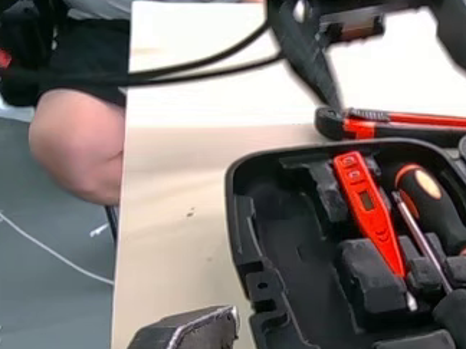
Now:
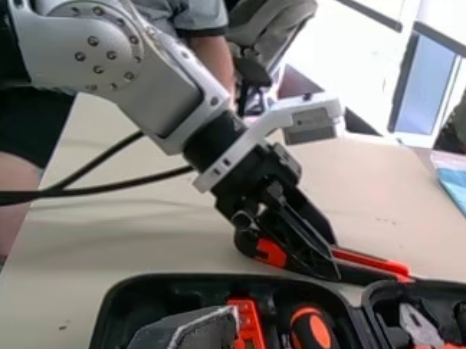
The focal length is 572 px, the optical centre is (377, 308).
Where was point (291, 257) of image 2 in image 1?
[378, 127]
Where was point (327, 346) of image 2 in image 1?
[437, 196]
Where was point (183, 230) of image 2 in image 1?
[269, 116]
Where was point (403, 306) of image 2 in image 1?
out of view
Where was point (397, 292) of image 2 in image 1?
out of view
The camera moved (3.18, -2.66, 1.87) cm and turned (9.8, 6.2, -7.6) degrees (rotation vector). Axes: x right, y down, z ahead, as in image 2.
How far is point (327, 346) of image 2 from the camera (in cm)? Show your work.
Match in image 1: (437, 196)
Lens distortion: small
Corrected for the turn = (437, 196) rotated by (-9.8, -6.2, 7.6) degrees = (382, 300)
Parallax in x = 382 - 327 = 55 px
Pixels from centre = 382 - 377 = 5 px
Depth = (focal length × move right - pixels from centre × move ahead) / parallax = (572 × 3.18 - 5 × 1.87) / 55 = (1818.96 - 9.35) / 55 = 1809.61 / 55 = 32.9 cm
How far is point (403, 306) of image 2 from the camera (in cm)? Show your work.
Match in image 1: out of view, so can't triangulate
Estimated depth ≈ 38.3 cm
